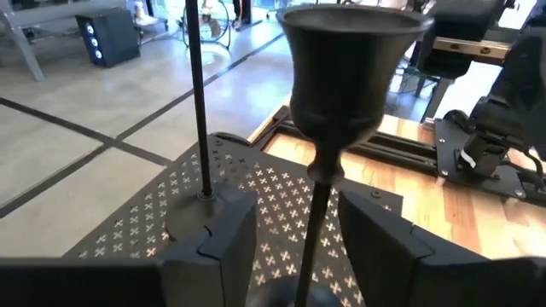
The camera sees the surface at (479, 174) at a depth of 47cm.
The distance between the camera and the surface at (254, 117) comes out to 224cm.
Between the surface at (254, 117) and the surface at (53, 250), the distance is 150cm.
